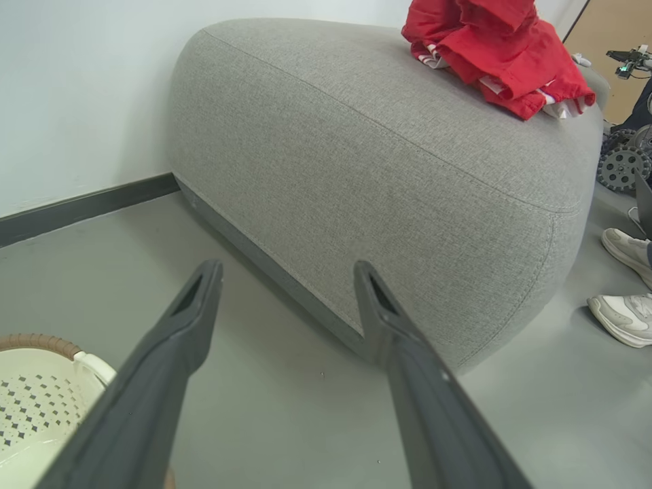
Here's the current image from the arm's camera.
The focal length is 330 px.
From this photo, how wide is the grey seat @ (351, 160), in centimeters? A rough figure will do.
35

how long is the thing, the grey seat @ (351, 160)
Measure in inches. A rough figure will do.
20

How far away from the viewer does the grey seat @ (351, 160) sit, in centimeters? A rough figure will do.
33

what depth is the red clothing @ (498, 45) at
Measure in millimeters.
355

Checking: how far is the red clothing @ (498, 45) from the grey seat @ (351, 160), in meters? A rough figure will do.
0.22

